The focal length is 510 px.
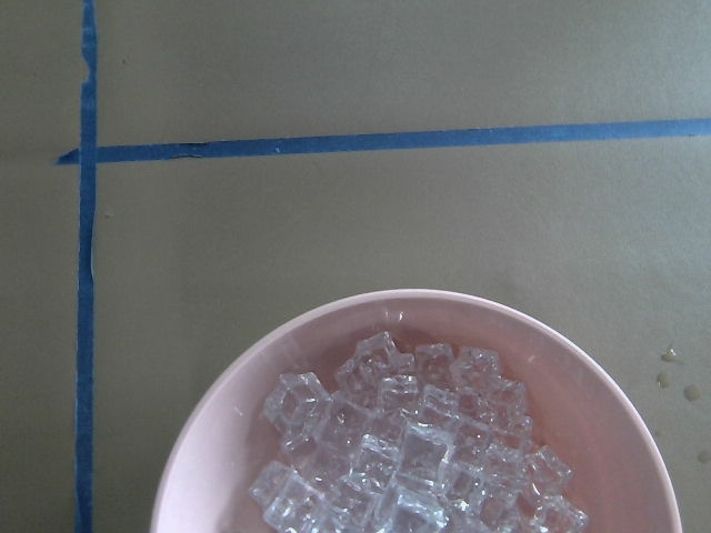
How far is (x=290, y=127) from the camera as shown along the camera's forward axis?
1.024 ft

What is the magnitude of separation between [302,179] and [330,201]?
22mm

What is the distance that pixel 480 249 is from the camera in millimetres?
305

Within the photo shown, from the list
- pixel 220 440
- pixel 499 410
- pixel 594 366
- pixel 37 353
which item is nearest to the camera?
pixel 594 366

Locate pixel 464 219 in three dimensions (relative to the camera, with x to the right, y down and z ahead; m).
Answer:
(0.065, -0.027, 0.307)

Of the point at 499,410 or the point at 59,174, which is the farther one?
the point at 59,174

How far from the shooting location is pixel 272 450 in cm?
26.0

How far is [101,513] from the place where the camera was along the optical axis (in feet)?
0.959

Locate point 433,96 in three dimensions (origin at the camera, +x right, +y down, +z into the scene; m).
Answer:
(0.047, -0.103, 0.314)

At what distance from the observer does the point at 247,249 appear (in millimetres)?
306

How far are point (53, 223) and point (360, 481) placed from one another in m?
0.232

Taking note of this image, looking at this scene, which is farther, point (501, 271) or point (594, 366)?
point (501, 271)

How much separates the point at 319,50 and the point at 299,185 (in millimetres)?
86

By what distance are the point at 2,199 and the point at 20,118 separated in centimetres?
5.1

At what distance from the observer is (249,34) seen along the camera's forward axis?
1.042 ft

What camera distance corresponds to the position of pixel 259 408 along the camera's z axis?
25.2cm

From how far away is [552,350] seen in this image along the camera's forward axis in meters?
0.208

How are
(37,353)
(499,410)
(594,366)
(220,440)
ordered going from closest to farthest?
(594,366)
(220,440)
(499,410)
(37,353)

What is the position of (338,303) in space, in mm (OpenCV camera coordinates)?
(-7, 15, 202)

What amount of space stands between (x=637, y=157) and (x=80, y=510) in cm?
38.7

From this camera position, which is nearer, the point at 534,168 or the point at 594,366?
the point at 594,366

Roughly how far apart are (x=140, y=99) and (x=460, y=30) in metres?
0.201

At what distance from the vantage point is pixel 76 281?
0.998 feet
